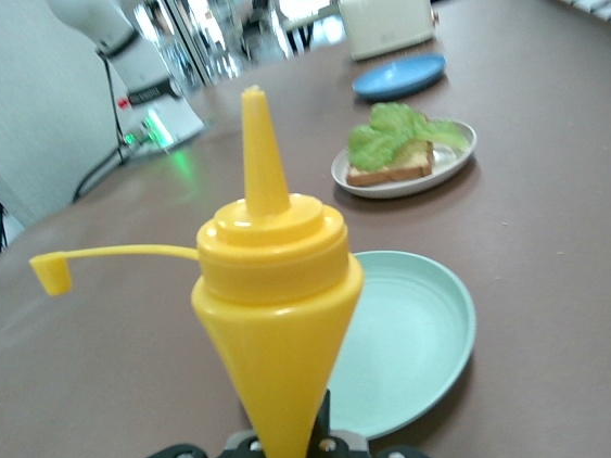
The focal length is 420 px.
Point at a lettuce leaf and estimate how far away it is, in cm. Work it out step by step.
Pixel: (376, 143)
Edge pixels: (348, 143), (448, 120)
Apparent size = √((448 - 348)² + (143 - 120)²) = 103 px
Actual size ≈ 14.2 cm
Distance = focal length · actual size / apparent size = 420 · 14.2 / 103 = 57.9 cm
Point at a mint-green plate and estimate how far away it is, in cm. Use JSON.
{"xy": [407, 347], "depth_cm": 33.3}
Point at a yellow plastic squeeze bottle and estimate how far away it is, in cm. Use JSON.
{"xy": [277, 293], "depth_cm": 9.7}
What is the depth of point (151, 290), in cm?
54.2
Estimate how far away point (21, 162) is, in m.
1.03
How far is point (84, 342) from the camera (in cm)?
49.4
